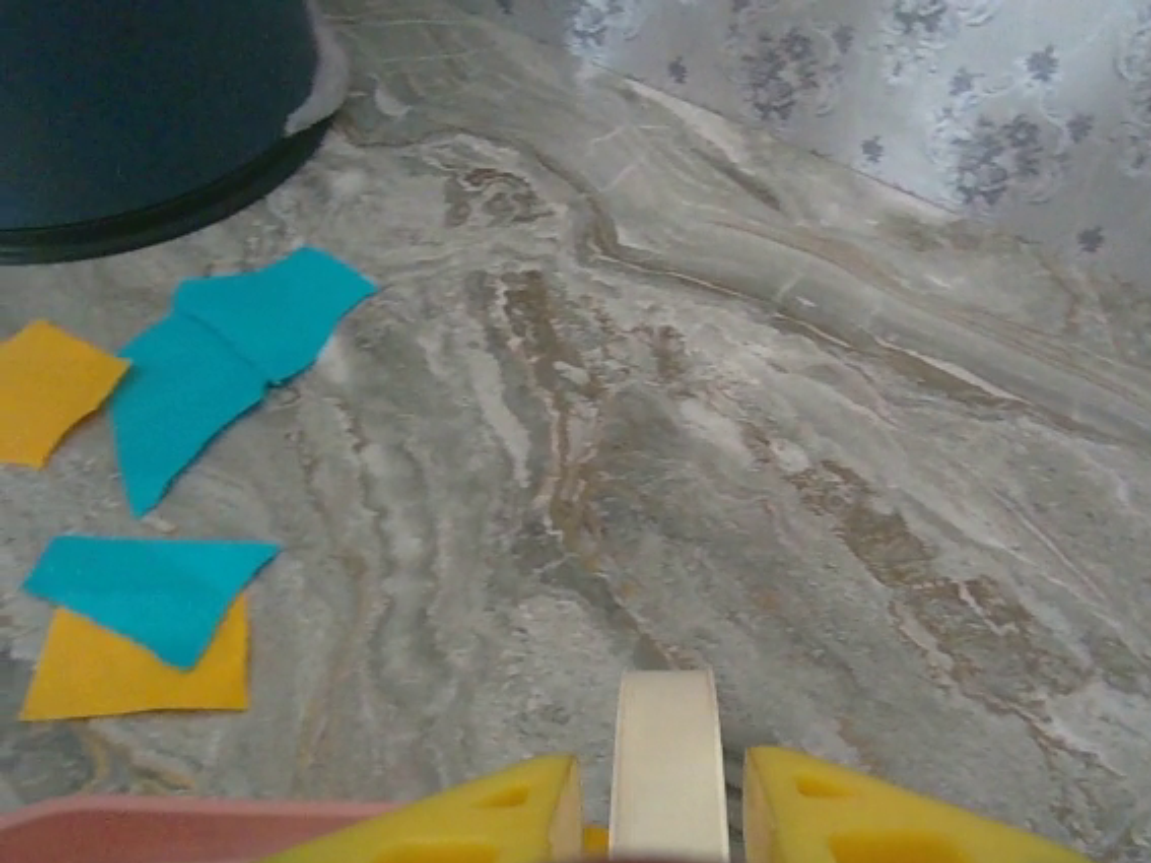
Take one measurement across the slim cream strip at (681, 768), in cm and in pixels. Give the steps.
Actual size ≈ 1.3 cm
Edge pixels: (614, 768), (723, 768)
Apparent size = 723 - 614 = 109 px
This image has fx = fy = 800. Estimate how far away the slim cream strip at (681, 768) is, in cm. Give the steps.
Depth = focal length * actual size / apparent size = 800 * 1.3 / 109 = 9.5 cm
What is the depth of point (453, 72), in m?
0.438
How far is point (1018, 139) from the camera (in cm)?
36.9
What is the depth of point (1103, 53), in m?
0.329
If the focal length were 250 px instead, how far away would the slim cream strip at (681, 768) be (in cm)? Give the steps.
Depth = focal length * actual size / apparent size = 250 * 1.3 / 109 = 3.0 cm
